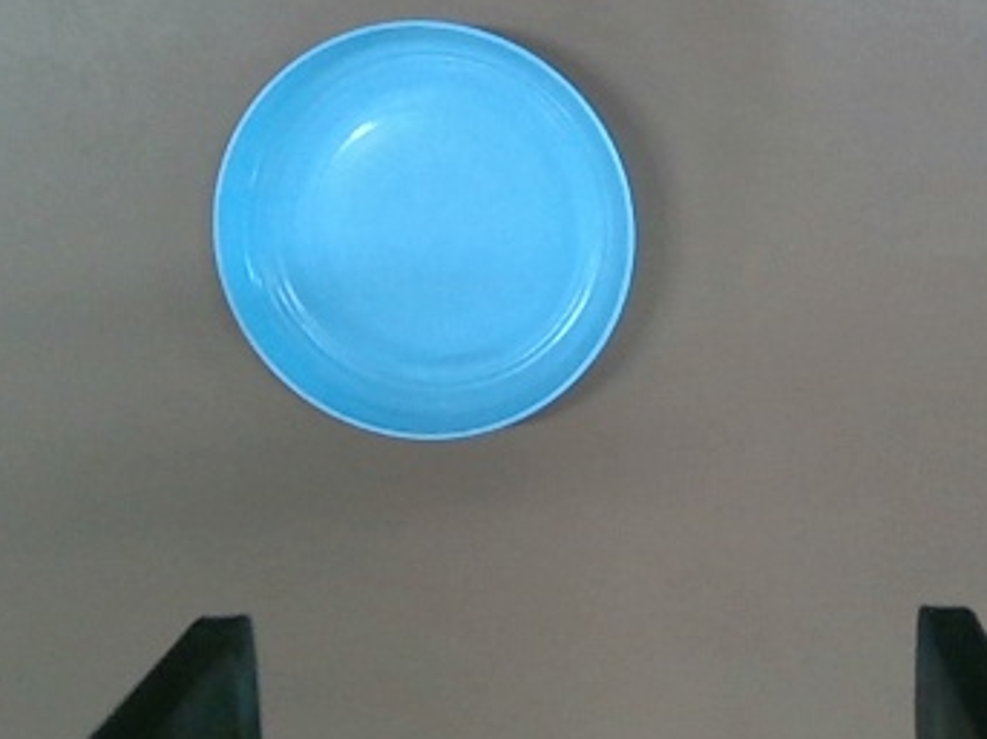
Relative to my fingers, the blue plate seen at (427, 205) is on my left.
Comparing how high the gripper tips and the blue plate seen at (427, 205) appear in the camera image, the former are lower.
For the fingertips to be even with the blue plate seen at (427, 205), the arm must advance 376 millimetres.
